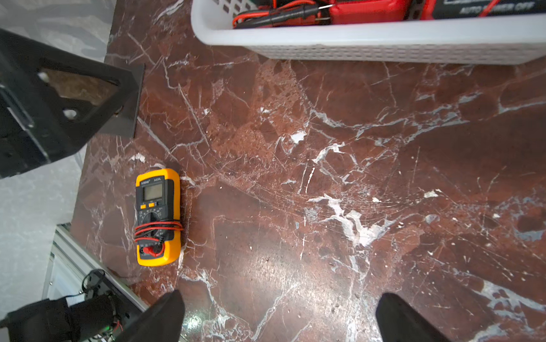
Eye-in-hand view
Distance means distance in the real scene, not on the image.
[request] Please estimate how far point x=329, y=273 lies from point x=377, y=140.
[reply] 0.153 m
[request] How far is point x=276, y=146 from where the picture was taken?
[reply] 0.300 m
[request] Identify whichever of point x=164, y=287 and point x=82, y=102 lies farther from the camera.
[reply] point x=164, y=287
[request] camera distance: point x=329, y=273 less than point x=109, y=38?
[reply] yes
